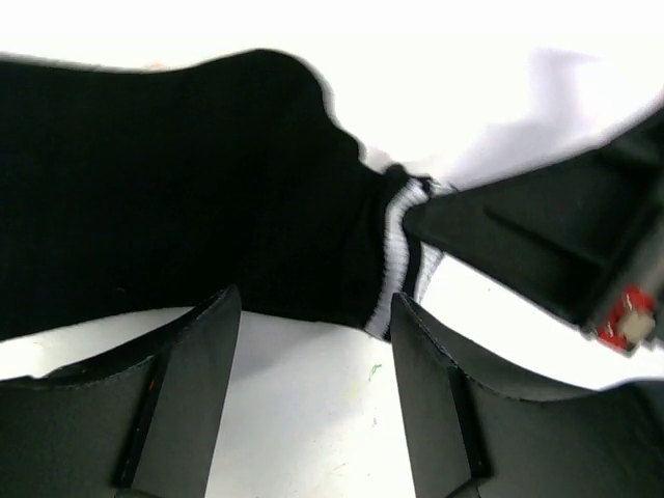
Measured from the camera, the point at <67, 209> is 130 mm away.
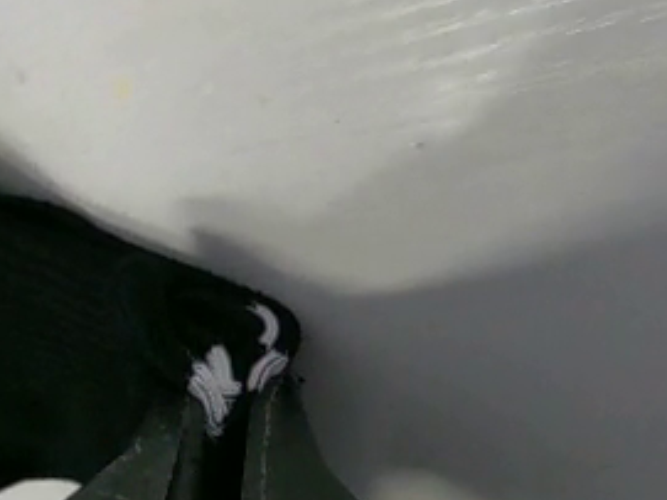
Measured from the camera, the point at <340, 99> is 120 mm away.
